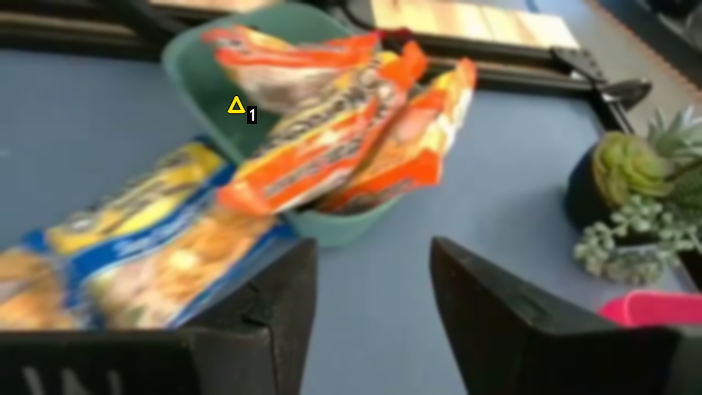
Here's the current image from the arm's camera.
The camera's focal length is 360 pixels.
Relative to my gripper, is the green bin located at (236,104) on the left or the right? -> left
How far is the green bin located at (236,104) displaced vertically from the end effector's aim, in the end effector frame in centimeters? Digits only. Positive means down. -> -1.8
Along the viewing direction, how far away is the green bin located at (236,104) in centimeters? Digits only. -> 33.7
